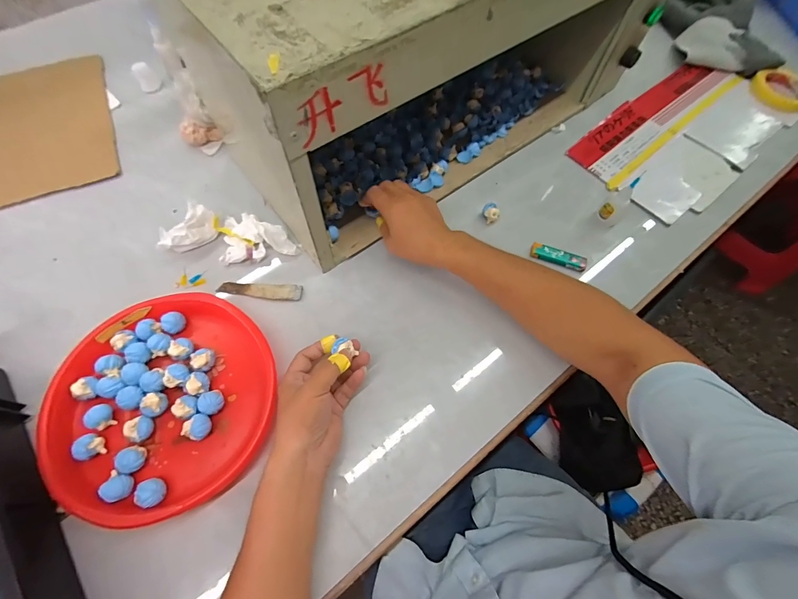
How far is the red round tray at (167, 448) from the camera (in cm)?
43.8
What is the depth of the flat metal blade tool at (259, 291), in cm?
51.8
